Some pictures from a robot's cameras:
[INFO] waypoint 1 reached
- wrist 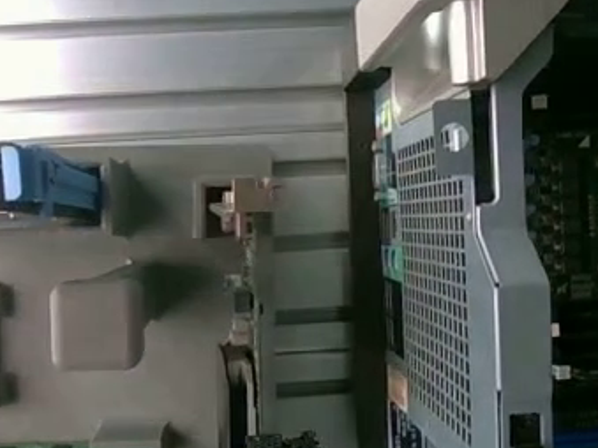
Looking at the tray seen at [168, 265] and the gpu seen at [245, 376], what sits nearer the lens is the gpu.
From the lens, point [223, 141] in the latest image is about three hundred seventy millimetres away.
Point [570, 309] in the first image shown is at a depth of three hundred sixty-six millimetres.
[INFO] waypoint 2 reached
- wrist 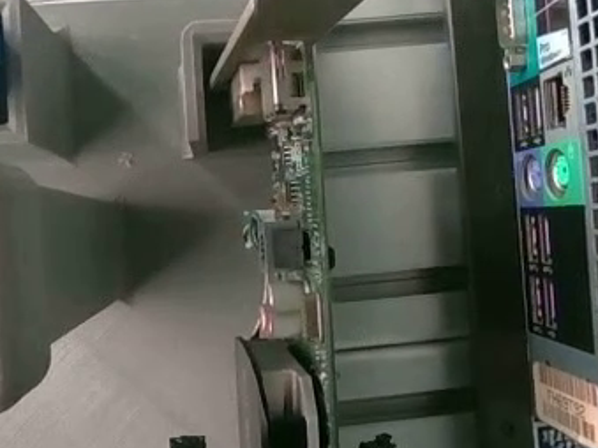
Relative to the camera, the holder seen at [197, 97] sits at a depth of one hundred seventy-six millimetres.
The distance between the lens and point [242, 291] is two hundred fifteen millimetres.
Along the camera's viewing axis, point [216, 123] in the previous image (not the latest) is three hundred seventy millimetres out.
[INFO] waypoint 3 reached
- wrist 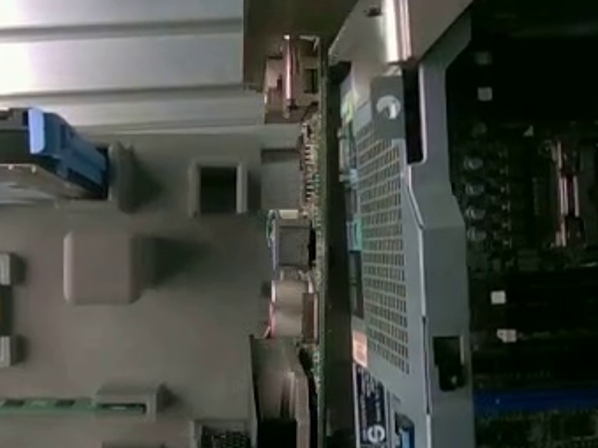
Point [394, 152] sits two hundred ninety millimetres from the camera.
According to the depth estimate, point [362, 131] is three hundred fifty-eight millimetres from the camera.
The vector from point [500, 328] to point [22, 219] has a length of two hundred eighty-five millimetres.
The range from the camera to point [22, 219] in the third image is three hundred ninety-nine millimetres.
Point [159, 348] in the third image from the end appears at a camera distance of three hundred sixty-three millimetres.
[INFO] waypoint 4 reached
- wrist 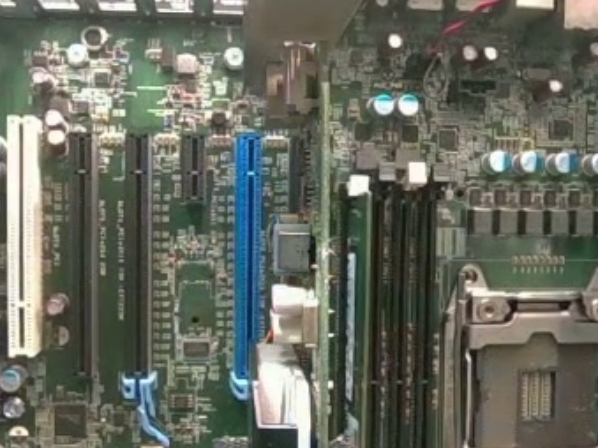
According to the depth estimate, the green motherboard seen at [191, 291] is two hundred sixty-two millimetres from the camera.
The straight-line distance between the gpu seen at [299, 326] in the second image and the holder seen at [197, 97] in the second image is sixty-six millimetres.
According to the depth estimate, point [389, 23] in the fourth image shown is two hundred sixty-nine millimetres from the camera.
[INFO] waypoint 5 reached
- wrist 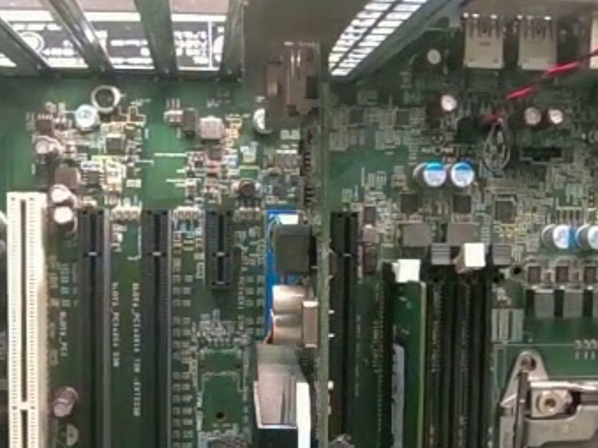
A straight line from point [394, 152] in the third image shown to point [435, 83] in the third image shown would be thirty-three millimetres long.
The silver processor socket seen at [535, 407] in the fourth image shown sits two hundred seventy-nine millimetres from the camera.
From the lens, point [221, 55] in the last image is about two hundred six millimetres away.
